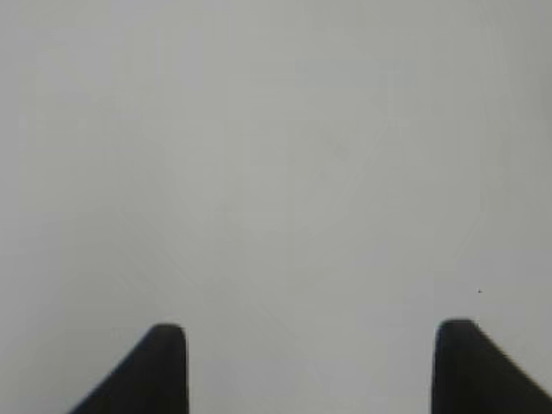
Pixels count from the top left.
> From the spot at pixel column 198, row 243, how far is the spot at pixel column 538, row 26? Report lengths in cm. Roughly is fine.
Around 35cm
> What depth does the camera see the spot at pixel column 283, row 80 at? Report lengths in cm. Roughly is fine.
Around 52cm
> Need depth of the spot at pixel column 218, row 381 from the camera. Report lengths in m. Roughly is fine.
Around 0.37m
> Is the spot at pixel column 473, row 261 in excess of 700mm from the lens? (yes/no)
No
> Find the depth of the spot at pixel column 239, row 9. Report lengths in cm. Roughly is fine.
Around 57cm
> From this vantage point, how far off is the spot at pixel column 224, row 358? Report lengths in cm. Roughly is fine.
Around 37cm
